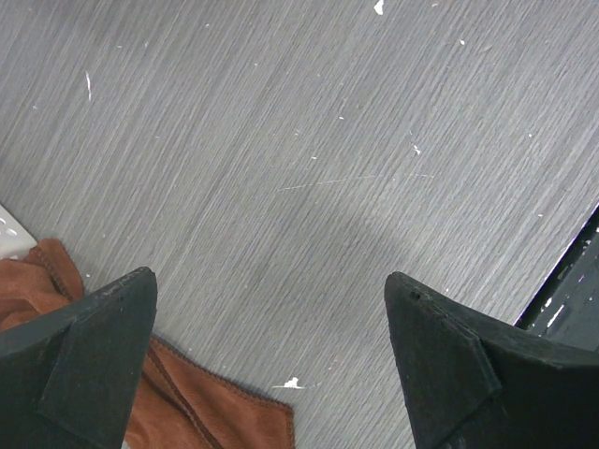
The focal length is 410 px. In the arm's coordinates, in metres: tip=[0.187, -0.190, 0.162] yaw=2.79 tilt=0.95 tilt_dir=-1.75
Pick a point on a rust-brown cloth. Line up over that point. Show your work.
Rust-brown cloth: pixel (195, 412)
Going straight down, the gripper lands at: (319, 263)
Offset right in the image: about -0.090 m
Offset up in the image: about -0.109 m
Image right, in the arm's axes = (cos(yaw), sin(yaw)) = (cos(2.79), sin(2.79)) = (-0.939, 0.344)
Image up, in the arm's axes = (-sin(yaw), cos(yaw)) = (-0.344, -0.939)
Move = offset right * image right + offset up * image up = -0.090 * (-0.939, 0.344) + (-0.109) * (-0.344, -0.939) = (0.122, 0.071) m
Goal = tip + move = (0.187, -0.190) + (0.122, 0.071) = (0.309, -0.119) m
Length of the move = sqrt(0.122^2 + 0.071^2) = 0.141 m
Lined up before the move (within 0.02 m)? 0.141 >= 0.02, so no
